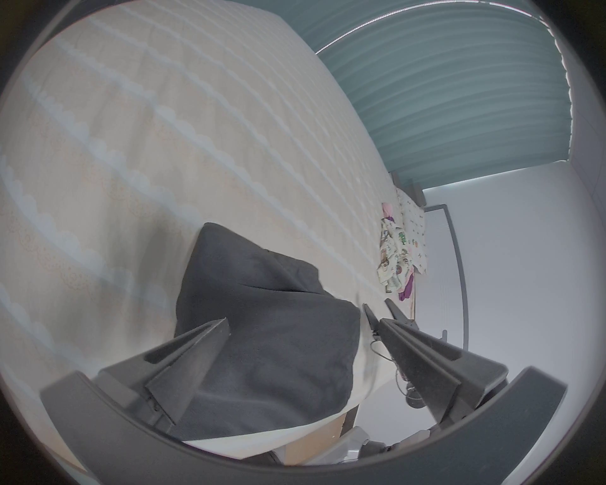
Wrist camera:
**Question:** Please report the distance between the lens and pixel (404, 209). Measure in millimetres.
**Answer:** About 1213 millimetres from the camera.

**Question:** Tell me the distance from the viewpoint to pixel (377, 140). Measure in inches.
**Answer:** It's 51.4 inches away.

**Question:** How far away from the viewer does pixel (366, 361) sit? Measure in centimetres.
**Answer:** It's about 37.2 centimetres away.

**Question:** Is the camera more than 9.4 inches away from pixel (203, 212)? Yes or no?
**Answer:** No.

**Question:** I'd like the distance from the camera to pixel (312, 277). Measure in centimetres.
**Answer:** It's about 23.0 centimetres away.

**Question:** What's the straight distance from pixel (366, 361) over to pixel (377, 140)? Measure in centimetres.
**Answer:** Around 168.2 centimetres, point to point.

